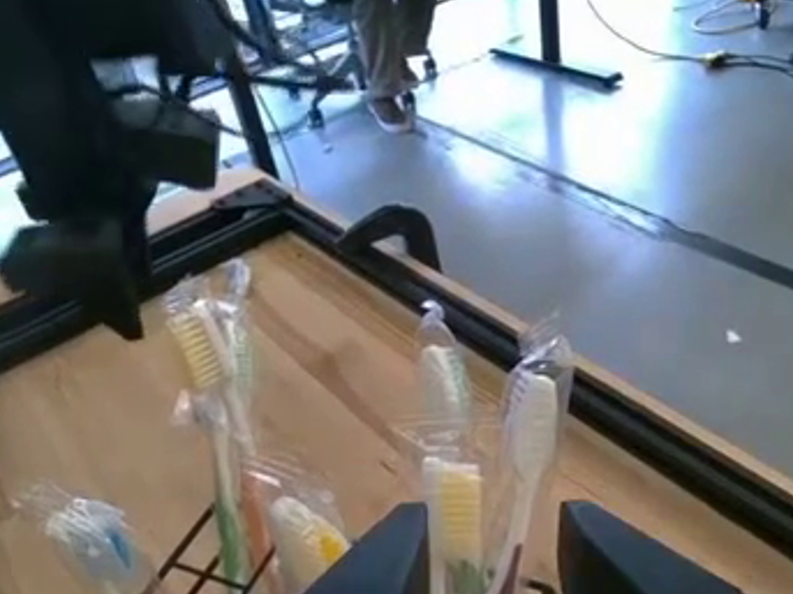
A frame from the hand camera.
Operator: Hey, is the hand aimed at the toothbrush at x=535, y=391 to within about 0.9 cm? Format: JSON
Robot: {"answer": false}
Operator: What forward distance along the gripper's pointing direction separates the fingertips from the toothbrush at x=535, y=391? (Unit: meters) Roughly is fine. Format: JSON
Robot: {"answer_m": 0.10}
